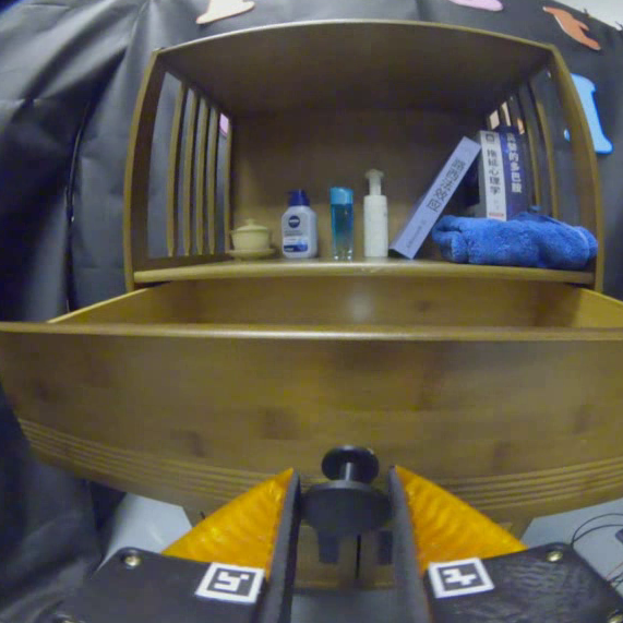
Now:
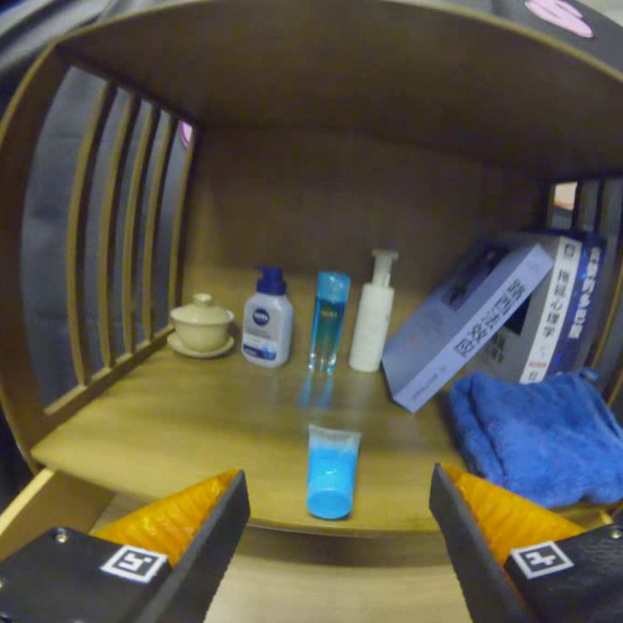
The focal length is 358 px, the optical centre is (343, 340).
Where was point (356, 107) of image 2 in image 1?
[331, 87]
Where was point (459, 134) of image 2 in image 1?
[401, 91]
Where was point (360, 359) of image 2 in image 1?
[371, 248]
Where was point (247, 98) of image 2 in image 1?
[263, 92]
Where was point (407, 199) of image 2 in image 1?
[384, 142]
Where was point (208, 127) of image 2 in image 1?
[237, 117]
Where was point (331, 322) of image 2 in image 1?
[344, 219]
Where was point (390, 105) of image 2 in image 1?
[349, 80]
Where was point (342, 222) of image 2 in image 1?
[342, 163]
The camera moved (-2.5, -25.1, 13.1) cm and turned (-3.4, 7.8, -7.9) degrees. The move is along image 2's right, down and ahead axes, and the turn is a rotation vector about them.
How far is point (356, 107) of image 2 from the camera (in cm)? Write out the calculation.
Match in image 1: (331, 87)
Lens distortion: too large to triangulate
Depth ≈ 31.0 cm
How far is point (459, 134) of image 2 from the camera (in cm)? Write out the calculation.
Match in image 1: (401, 91)
Lens distortion: too large to triangulate
Depth ≈ 34.1 cm
